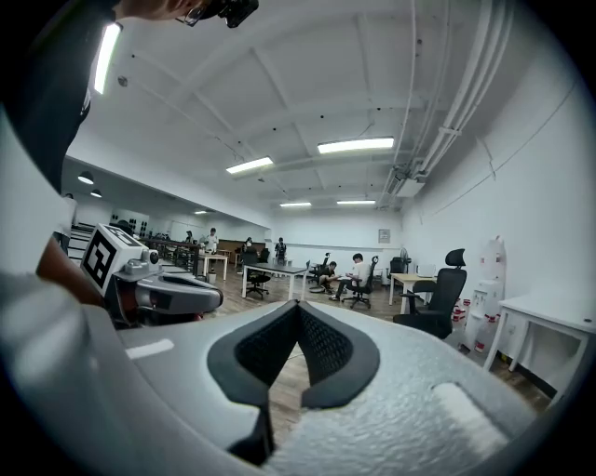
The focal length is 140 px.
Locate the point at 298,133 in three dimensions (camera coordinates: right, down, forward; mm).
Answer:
(29, -2180, 2629)

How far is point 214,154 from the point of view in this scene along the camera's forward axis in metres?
3.16

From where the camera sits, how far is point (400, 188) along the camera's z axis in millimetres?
2938

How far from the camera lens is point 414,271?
324.3 centimetres

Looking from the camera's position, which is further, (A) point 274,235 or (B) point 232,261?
(A) point 274,235

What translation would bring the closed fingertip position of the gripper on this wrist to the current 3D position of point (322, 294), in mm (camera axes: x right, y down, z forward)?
(684, 1515, 3431)

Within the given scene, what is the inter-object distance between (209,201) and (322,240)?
14.107 feet

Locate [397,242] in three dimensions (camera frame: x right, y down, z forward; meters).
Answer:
(3.727, 0.261, 4.610)

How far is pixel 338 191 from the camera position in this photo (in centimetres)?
453.3

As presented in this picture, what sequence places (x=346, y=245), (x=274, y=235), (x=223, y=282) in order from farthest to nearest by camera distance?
(x=274, y=235), (x=346, y=245), (x=223, y=282)

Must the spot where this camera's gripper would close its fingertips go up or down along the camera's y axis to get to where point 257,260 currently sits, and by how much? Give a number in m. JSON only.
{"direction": "down", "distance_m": 0.595}

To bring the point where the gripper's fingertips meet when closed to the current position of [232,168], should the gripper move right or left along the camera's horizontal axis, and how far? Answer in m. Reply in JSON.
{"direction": "left", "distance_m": 1.408}

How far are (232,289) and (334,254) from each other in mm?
3888

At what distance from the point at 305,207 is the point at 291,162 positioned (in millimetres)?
2885

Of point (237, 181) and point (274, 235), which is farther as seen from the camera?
point (274, 235)

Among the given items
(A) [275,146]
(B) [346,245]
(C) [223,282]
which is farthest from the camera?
(B) [346,245]

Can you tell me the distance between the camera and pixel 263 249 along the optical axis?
18.224 ft

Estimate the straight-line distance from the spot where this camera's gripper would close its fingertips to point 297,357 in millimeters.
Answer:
1623

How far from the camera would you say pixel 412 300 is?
4.194ft

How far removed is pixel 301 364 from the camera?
1.07m

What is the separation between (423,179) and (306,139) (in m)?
2.78

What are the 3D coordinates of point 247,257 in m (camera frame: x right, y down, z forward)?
(-1.172, 0.537, 3.189)

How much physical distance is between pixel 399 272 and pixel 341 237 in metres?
2.50

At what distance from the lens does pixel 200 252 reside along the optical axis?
4009 mm

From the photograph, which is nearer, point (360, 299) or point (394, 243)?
point (360, 299)

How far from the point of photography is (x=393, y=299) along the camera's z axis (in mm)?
2989

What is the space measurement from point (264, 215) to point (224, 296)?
3856mm
